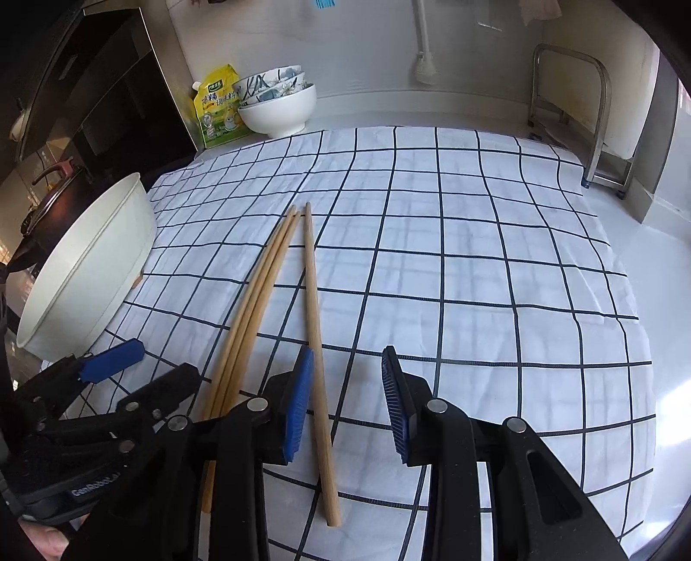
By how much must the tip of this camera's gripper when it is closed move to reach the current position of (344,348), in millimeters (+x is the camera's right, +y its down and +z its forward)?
(-2, -6, 17)

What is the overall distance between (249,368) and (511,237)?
20.3 centimetres

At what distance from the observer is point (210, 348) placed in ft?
0.528

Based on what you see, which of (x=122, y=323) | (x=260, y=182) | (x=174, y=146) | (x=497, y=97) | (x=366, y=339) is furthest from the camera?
(x=174, y=146)

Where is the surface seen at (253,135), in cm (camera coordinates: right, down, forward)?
(-18.5, -31.6, 43.6)

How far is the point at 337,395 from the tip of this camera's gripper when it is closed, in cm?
1.7

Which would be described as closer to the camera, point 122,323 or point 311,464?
point 311,464

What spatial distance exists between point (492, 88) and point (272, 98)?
36.1cm

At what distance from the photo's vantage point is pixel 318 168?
275mm

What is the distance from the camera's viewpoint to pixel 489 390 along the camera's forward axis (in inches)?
4.56

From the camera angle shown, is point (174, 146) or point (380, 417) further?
point (174, 146)

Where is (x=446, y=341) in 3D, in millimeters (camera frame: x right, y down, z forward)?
(55, 26, 137)

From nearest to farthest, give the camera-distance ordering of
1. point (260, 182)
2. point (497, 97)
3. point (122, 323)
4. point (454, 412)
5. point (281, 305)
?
1. point (454, 412)
2. point (281, 305)
3. point (122, 323)
4. point (260, 182)
5. point (497, 97)

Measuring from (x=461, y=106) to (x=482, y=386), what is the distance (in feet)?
1.481

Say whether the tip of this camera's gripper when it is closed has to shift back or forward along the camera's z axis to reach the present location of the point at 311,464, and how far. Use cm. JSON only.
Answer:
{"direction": "back", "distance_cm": 1.9}

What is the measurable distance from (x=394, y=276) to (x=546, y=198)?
183 mm

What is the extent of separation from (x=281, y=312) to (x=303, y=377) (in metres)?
0.079

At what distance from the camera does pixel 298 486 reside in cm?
10.4

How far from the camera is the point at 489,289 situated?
15.0cm

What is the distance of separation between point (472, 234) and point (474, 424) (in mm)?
148

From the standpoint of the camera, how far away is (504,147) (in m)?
0.212

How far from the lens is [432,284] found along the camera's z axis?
161 mm

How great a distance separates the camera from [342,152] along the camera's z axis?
280 mm

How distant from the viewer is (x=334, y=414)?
12.5cm

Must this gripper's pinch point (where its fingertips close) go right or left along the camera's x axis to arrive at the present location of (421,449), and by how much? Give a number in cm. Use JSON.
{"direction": "right", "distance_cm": 2.1}

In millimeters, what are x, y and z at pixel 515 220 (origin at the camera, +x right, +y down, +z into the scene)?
(138, -60, 180)

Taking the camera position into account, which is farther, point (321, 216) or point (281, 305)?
point (321, 216)
